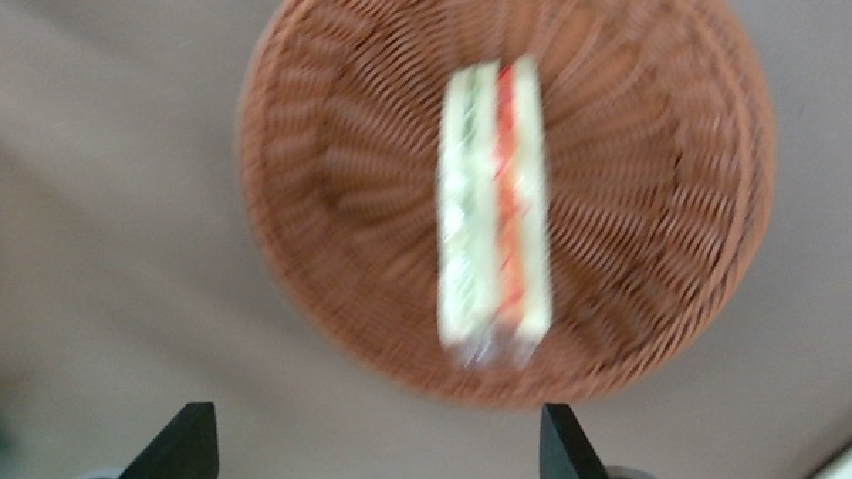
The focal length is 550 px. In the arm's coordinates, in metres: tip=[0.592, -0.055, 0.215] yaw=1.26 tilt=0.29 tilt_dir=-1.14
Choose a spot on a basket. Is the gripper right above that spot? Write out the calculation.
Basket: at (323, 128)
Going straight down, the gripper lands at: (448, 259)
Error right in the picture: about -0.097 m
Error up in the picture: about 0.047 m
Picture right, in the arm's axes = (cos(yaw), sin(yaw)) = (cos(1.26), sin(1.26)) = (0.306, 0.952)
Picture up, in the arm's axes = (-sin(yaw), cos(yaw)) = (-0.952, 0.306)
Move = error right * picture right + error up * picture up = -0.097 * (0.306, 0.952) + 0.047 * (-0.952, 0.306) = (-0.074, -0.078) m
New position = tip + move = (0.592, -0.055) + (-0.074, -0.078) = (0.518, -0.133) m
Distance to move = sqrt((-0.074)^2 + (-0.078)^2) = 0.108 m
Lined up (within 0.02 m)? 0.108 >= 0.02, so no
